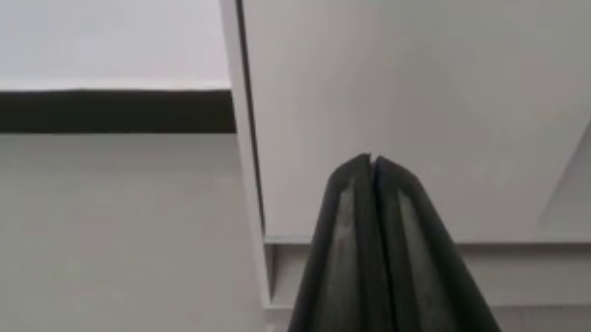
is the point at (109, 269) closer than 76 cm to the camera
Answer yes or no. Answer: yes
is the point at (132, 168) closer than 150 cm to the camera
Answer yes or no. Answer: yes
is the point at (565, 60) closer than 13 cm to the camera
Answer yes or no. Answer: no
is the point at (224, 222) closer than 23 cm to the camera
Answer yes or no. Answer: no
is the point at (159, 245) closer than 20 cm to the camera
Answer yes or no. Answer: no
is the point at (96, 65) closer than 47 cm to the camera
Answer yes or no. Answer: no
